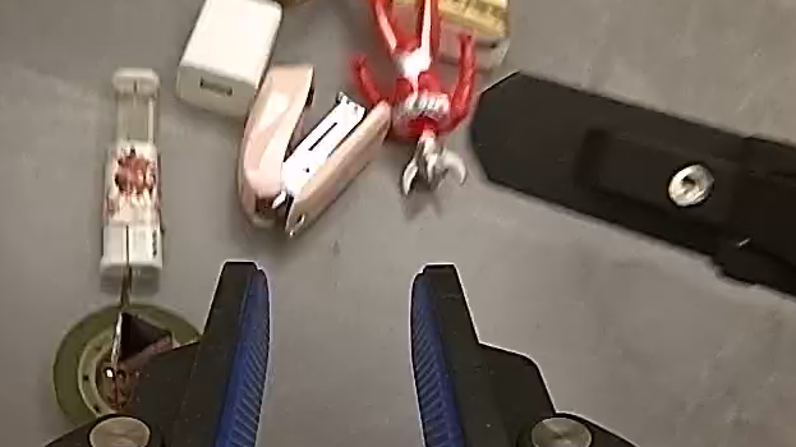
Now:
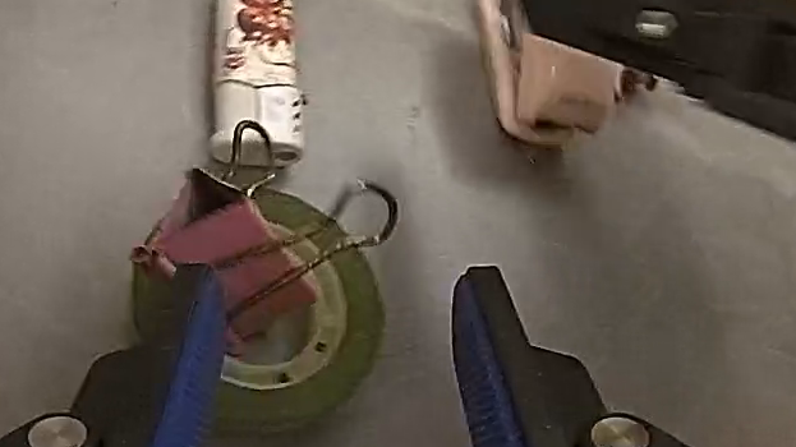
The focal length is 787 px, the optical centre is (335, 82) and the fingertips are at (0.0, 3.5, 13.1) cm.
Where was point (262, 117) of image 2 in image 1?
[129, 247]
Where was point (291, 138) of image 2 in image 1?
[151, 260]
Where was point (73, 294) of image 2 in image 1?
[20, 373]
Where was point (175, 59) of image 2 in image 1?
[80, 209]
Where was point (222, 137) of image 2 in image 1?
[105, 263]
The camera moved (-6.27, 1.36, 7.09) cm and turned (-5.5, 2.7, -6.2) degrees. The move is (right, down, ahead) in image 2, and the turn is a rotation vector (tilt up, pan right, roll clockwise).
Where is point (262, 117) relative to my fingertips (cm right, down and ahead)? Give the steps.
Match in image 1: (129, 247)
Lens distortion: small
Corrected for the turn = (129, 247) rotated by (5.5, -2.7, 6.2) degrees = (79, 146)
Disparity in x = 79 - 262 = -183 px
Pixels from centre = 79 - 335 = -256 px
Depth = (focal length × move right - pixels from centre × move ahead) / disparity = (787 × (-6.27) - (-256) × 7.09) / (-183) = (-4934.49 - (-1815.04)) / (-183) = -3119.45 / (-183) = 17.0 cm
Right of the camera = (x - centre x) × depth / focal length = (262 - 335) × 17.0 / 787 = -1.6 cm
Down from the camera = (y - centre y) × depth / focal length = (117 - 82) × 17.0 / 787 = 0.8 cm
From the fingertips = (right, down, depth) - fingertips = (-1.6, 0.8, 17.0) - (0.0, 3.5, 13.1) = (-1.6, -2.7, 3.9) cm
If I closed now, would that point be between the fingertips? no
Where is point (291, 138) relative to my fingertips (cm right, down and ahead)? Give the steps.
Match in image 1: (151, 260)
Lens distortion: small
Corrected for the turn = (151, 260) rotated by (5.5, -2.7, 6.2) degrees = (101, 161)
Disparity in x = 101 - 291 = -190 px
Pixels from centre = 101 - 335 = -234 px
Depth = (focal length × move right - pixels from centre × move ahead) / disparity = (787 × (-6.27) - (-234) × 7.09) / (-190) = (-4934.49 - (-1659.06)) / (-190) = -3275.43 / (-190) = 17.2 cm
Right of the camera = (x - centre x) × depth / focal length = (291 - 335) × 17.2 / 787 = -1.0 cm
Down from the camera = (y - centre y) × depth / focal length = (138 - 82) × 17.2 / 787 = 1.2 cm
From the fingertips = (right, down, depth) - fingertips = (-1.0, 1.2, 17.2) - (0.0, 3.5, 13.1) = (-1.0, -2.3, 4.1) cm
If I closed now, would that point be between the fingertips? no
